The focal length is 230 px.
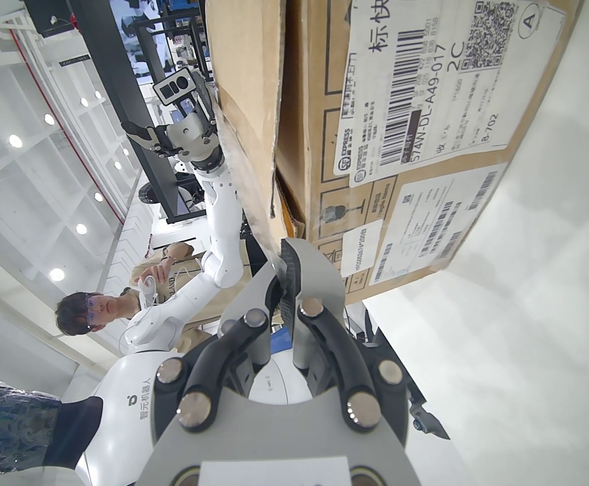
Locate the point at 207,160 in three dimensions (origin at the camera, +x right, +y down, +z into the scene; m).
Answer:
(-0.154, -0.140, 0.391)

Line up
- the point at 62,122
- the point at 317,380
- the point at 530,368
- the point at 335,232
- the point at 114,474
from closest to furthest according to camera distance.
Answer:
the point at 317,380 → the point at 335,232 → the point at 530,368 → the point at 114,474 → the point at 62,122

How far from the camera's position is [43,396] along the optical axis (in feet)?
1.304

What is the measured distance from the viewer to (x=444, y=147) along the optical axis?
127 millimetres

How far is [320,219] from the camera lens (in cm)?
13.2

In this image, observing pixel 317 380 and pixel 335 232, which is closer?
pixel 317 380

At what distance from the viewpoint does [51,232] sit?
3.185m

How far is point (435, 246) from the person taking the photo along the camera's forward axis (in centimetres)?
20.1

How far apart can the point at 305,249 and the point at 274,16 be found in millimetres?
90

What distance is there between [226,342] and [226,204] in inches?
18.25

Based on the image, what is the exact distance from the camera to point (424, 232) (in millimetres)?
180

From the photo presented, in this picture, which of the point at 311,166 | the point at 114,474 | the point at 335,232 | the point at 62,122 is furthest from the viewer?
the point at 62,122

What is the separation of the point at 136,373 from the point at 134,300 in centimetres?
68.5

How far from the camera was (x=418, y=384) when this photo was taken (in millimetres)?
341

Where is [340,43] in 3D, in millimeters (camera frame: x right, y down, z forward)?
(16, -70, 78)

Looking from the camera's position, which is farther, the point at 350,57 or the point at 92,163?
the point at 92,163

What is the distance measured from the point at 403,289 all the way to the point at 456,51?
29.2cm

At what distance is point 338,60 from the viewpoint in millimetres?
81

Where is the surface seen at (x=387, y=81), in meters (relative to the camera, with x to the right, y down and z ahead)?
(0.038, -0.066, 0.092)

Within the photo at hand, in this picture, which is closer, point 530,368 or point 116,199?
point 530,368

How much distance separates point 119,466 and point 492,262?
618 millimetres

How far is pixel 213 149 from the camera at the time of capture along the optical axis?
380mm

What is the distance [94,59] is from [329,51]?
852 millimetres
